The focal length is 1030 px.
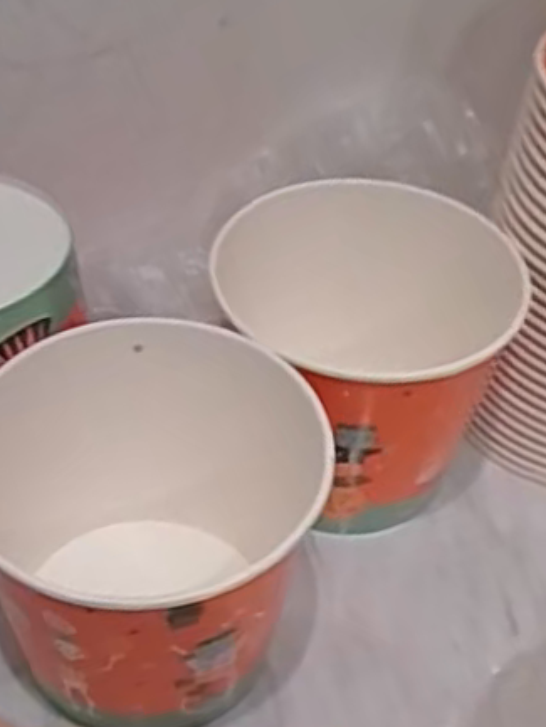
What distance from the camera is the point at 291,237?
0.605 meters

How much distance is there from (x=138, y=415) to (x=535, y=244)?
22.4 centimetres

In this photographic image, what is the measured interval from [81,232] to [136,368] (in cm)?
14.7

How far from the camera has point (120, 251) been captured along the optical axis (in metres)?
0.635

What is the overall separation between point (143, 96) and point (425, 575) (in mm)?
320

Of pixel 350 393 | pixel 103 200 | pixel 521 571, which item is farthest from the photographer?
pixel 103 200

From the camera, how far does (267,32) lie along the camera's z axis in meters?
0.656

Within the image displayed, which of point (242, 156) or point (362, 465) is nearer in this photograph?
point (362, 465)

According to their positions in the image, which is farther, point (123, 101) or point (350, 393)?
point (123, 101)

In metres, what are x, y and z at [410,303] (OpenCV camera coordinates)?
(0.082, -0.035, 0.634)

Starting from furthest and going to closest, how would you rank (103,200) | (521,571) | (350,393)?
(103,200) → (521,571) → (350,393)

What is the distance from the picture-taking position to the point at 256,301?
62.6 cm

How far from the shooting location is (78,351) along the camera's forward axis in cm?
49.5

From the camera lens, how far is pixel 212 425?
0.534 metres

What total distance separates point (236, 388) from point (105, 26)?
0.732 ft

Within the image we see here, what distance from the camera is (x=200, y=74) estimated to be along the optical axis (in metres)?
0.643

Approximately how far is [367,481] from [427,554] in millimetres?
64

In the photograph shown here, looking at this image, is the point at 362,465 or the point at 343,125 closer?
the point at 362,465

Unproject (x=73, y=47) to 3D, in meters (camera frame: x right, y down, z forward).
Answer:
(-0.112, -0.175, 0.589)

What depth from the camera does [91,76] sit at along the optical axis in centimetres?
60.3

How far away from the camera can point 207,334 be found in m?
0.499

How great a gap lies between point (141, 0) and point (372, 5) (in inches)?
6.23

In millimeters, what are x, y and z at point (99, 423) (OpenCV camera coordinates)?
(-89, 31, 524)
